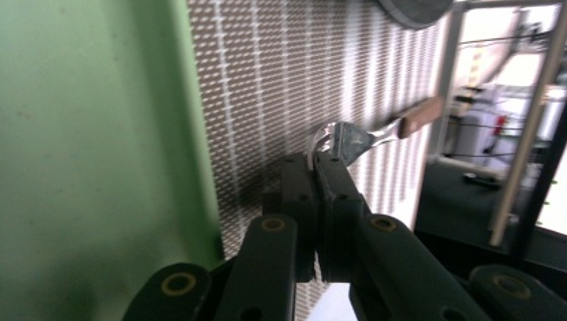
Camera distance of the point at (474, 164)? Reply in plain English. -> I'd say 109.7 inches.
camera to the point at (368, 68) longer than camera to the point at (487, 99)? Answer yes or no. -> No
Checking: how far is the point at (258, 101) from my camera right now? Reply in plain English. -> Roughly 3.4 inches.
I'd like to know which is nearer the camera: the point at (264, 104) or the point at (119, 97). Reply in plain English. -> The point at (119, 97) is in front.
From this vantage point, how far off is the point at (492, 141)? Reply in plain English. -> Close to 108.3 inches.
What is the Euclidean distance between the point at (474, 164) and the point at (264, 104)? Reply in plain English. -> About 127.9 inches, straight-line.
